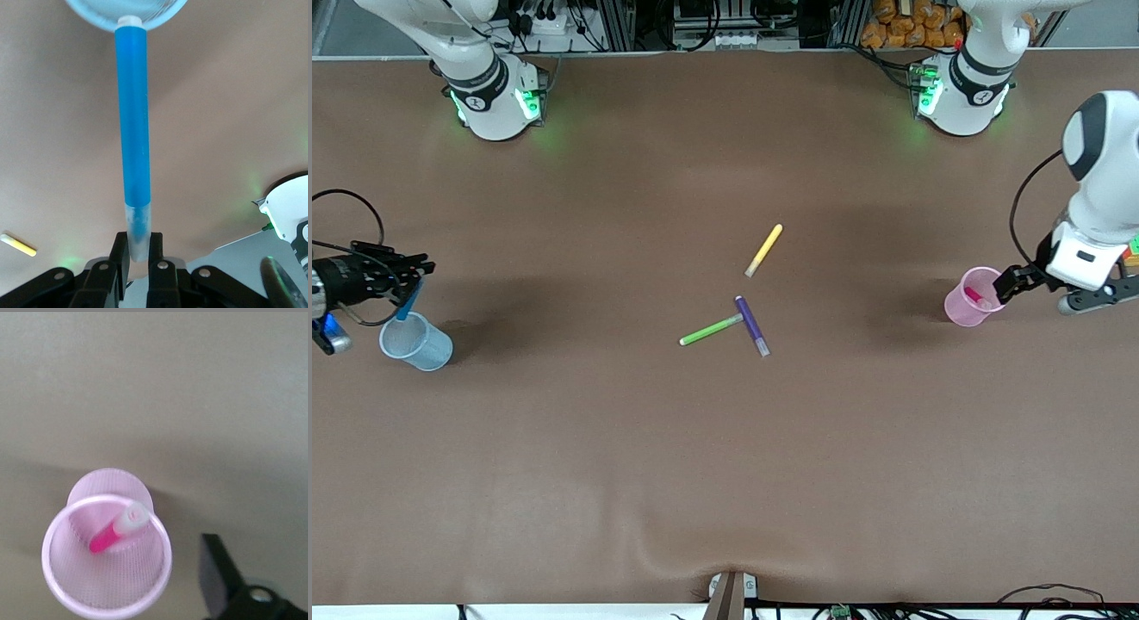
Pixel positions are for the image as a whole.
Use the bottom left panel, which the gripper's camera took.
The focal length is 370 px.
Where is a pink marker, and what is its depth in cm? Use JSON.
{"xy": [116, 531], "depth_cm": 26.4}
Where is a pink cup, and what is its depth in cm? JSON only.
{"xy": [64, 574], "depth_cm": 28.1}
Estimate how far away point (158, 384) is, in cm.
34.0
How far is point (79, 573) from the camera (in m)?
0.297
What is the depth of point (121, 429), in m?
0.344
